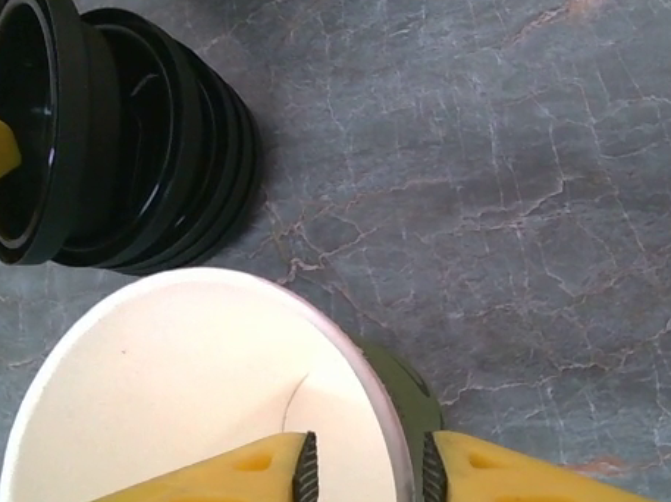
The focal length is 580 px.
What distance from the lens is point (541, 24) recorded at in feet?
0.70

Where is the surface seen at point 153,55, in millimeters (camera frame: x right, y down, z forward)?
(-59, -64, 190)

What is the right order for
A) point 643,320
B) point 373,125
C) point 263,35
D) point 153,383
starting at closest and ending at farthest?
point 153,383 → point 643,320 → point 373,125 → point 263,35

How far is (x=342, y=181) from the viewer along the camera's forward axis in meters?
0.23

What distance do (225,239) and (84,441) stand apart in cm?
11.2

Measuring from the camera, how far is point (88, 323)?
0.12 m

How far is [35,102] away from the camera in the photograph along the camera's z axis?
0.21 m

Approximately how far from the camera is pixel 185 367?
0.493 ft

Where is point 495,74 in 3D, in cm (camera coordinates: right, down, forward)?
(6.2, -6.8, 21.7)

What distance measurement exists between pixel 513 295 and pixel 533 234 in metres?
0.02

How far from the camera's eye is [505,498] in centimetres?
6.9

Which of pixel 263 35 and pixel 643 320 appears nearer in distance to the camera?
pixel 643 320

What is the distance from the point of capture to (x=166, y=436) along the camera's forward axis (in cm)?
15.3

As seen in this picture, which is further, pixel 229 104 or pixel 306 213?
pixel 306 213

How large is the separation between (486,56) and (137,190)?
0.14 metres

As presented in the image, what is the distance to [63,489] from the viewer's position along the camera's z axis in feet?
0.43

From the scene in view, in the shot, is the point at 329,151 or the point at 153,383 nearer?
the point at 153,383

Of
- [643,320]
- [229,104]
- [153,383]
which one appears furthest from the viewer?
[229,104]

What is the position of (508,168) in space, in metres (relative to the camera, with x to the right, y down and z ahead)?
(0.064, -0.031, 0.208)

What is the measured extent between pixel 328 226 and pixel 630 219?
111 millimetres

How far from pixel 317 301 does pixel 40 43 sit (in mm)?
132

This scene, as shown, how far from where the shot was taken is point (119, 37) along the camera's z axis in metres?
0.20

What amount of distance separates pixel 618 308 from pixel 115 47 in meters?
0.19
